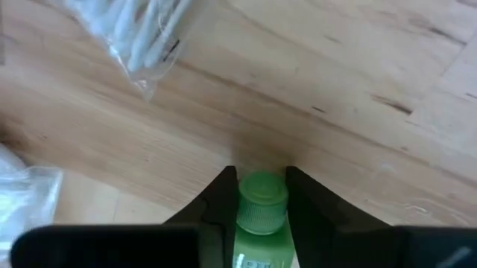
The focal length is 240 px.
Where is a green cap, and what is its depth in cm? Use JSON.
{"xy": [262, 187], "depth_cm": 9.4}
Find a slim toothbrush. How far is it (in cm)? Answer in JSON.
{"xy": [156, 50], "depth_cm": 9.2}
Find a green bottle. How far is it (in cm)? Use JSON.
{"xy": [264, 249], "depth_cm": 9.1}
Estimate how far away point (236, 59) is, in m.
0.09
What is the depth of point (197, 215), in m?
0.06
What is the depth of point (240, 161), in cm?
10.8
